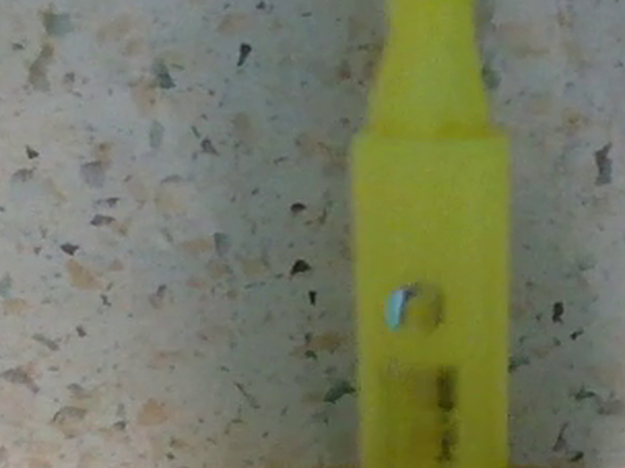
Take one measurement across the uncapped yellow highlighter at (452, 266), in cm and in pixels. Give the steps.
Physical span: about 1.5 cm
Edges: (355, 266), (510, 266)
Span in pixels = 510 - 355 = 155 px
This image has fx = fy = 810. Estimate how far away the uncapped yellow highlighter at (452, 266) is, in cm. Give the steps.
Distance = focal length * physical span / span in pixels = 810 * 1.5 / 155 = 7.8 cm
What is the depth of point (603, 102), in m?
0.089
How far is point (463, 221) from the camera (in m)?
0.077
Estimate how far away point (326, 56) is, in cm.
8.6
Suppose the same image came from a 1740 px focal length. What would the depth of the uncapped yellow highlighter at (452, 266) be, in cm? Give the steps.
Distance = focal length * physical span / span in pixels = 1740 * 1.5 / 155 = 16.8 cm
